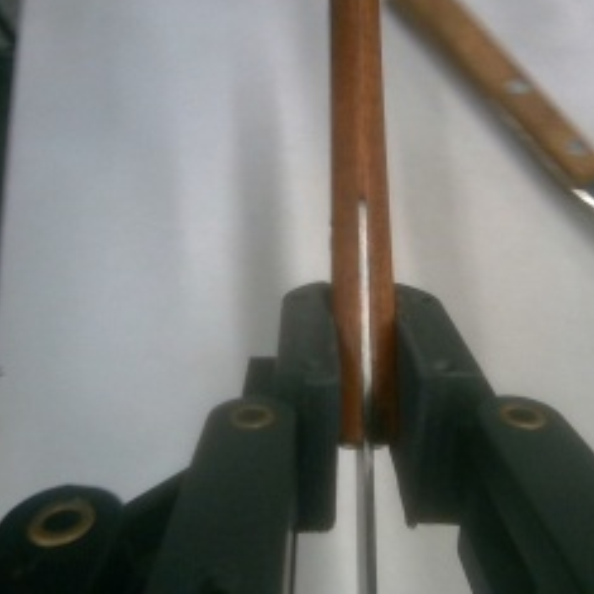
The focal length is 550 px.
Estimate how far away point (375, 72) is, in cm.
9.4
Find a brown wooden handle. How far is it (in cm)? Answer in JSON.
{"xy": [577, 163], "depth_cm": 16.3}
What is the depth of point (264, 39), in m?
0.189
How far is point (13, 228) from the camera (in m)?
0.162
